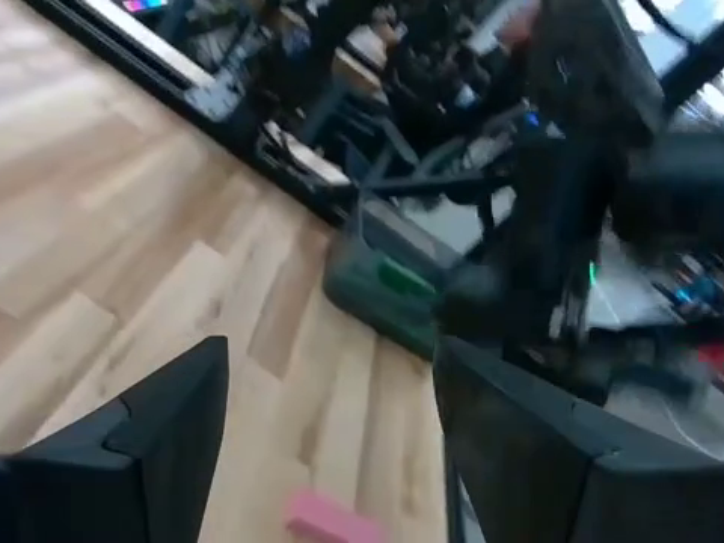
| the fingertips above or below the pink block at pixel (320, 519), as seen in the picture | above |
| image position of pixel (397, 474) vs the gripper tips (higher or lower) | lower |
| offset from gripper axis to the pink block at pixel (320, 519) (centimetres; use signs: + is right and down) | (1, 22) |
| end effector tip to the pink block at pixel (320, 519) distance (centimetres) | 28 |
